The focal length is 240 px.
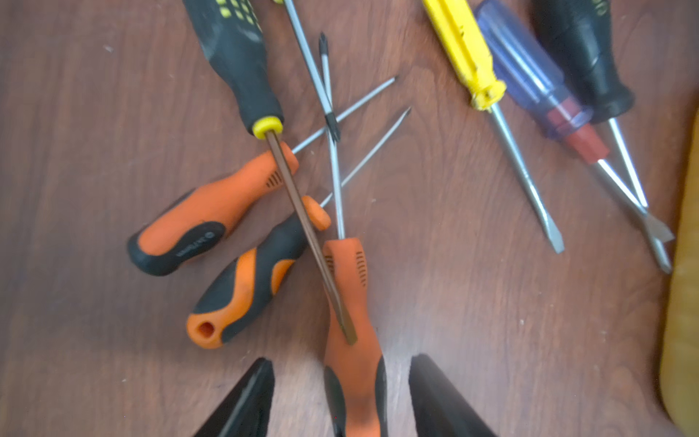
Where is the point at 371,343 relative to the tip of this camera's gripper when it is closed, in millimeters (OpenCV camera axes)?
(13, 1, 18)

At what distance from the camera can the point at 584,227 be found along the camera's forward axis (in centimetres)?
15.0

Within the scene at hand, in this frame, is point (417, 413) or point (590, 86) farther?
point (590, 86)

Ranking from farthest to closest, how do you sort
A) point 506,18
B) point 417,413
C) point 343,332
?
point 506,18 > point 343,332 > point 417,413

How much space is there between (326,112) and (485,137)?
0.094m

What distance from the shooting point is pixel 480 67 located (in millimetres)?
126

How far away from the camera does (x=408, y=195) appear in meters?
0.139

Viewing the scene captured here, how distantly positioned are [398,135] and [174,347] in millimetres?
159

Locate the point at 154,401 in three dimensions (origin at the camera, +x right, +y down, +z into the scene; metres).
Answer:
(-0.097, 0.085, 0.125)

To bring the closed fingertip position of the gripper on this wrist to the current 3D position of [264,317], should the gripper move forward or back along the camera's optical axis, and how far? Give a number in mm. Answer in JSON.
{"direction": "forward", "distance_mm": 35}

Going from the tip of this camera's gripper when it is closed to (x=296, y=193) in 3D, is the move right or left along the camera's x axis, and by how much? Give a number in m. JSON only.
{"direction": "left", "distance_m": 0.022}

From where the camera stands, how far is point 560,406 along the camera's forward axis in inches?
5.89

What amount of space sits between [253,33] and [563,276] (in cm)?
20.8

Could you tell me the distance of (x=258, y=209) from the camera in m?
0.130

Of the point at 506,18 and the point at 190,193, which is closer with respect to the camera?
the point at 190,193

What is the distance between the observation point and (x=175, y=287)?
12.6 centimetres

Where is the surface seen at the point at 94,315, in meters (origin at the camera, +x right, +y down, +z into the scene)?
(-0.125, 0.043, 0.122)

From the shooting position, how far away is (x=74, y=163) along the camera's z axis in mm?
121

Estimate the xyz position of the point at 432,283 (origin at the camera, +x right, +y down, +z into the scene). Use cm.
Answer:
(5.1, 3.2, 14.0)

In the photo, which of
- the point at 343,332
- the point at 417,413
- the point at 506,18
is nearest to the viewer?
the point at 417,413

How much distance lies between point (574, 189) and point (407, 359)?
0.140m

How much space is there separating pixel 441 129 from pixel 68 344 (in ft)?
0.726

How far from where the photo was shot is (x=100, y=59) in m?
0.122

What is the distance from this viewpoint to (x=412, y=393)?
0.308 feet

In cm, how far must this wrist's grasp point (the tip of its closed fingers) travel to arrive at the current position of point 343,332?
1.5

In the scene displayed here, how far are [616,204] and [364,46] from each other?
178 mm

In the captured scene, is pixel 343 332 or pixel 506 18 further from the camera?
pixel 506 18
